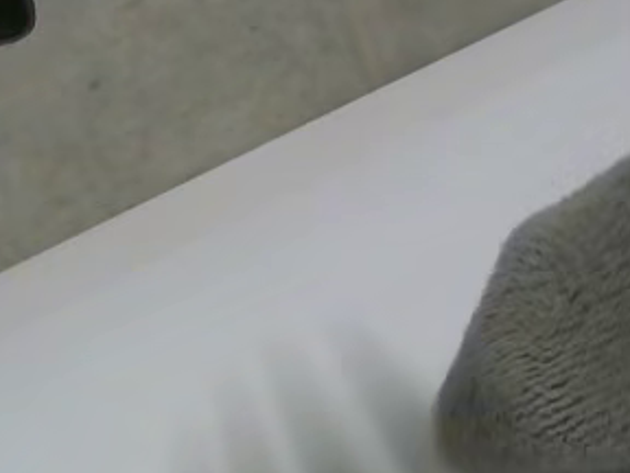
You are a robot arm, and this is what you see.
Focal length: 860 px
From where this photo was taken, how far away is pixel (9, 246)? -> 68 cm.
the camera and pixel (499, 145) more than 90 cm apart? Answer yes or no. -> No.
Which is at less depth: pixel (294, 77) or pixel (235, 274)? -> Pixel (235, 274).
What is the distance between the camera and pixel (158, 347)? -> 45 cm.
